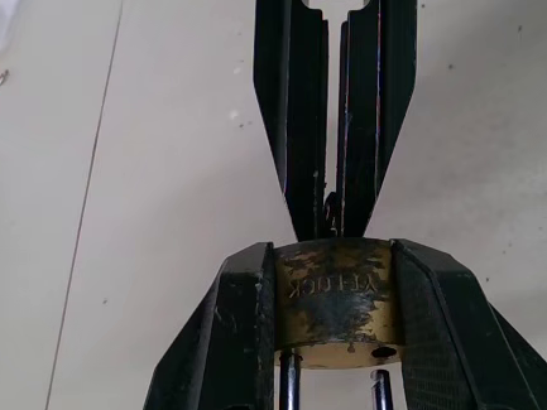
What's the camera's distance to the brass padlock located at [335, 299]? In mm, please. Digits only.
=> 87
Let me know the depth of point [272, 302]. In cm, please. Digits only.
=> 8.7
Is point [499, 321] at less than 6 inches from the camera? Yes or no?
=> Yes.
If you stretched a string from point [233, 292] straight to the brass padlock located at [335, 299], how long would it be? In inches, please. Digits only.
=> 0.8
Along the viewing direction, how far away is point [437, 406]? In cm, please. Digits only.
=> 6.9
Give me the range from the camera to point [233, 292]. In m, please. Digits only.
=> 0.076
